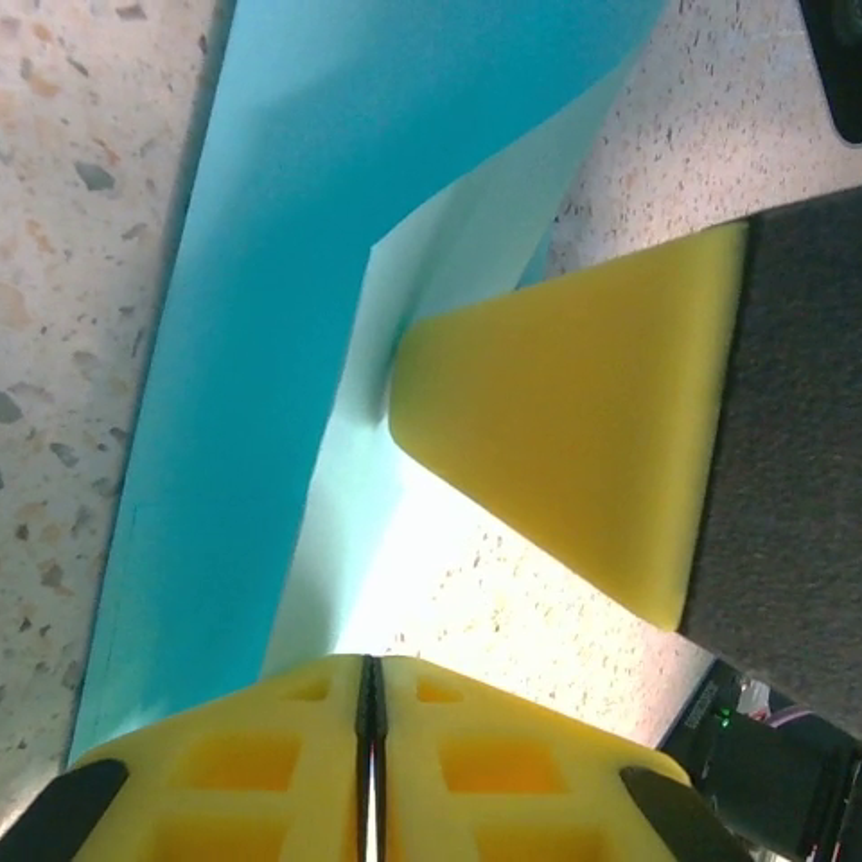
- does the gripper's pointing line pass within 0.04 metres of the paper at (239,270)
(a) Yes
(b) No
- b
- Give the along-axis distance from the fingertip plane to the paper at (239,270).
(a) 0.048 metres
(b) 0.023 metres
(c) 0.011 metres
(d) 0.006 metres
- b
